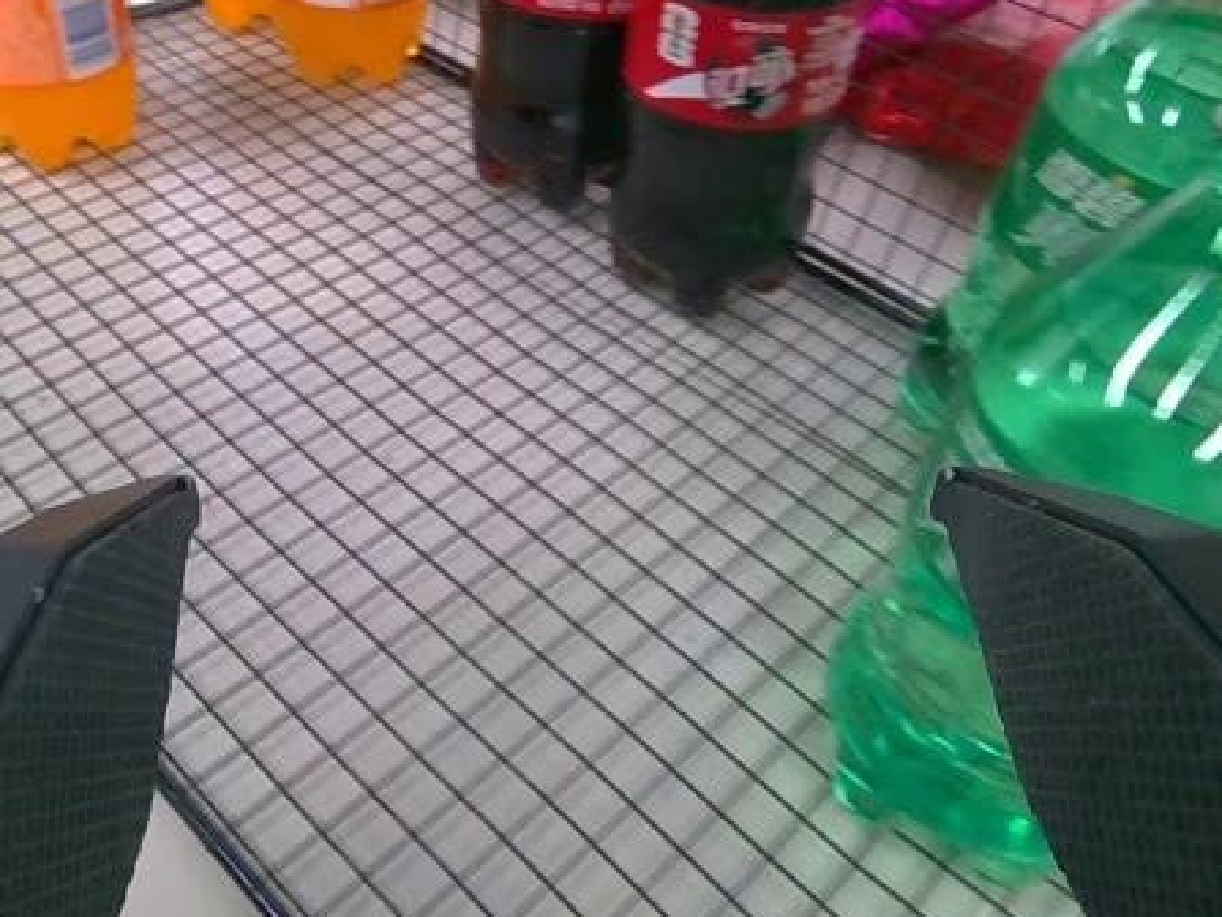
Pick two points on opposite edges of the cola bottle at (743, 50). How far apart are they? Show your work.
True size ≈ 5.8 cm
Opposite edges: (630, 24), (845, 74)
Size in pixels = √((845 - 630)² + (74 - 24)²) = 221 px
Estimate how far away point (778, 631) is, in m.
0.250
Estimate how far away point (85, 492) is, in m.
0.267
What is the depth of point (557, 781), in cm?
22.0
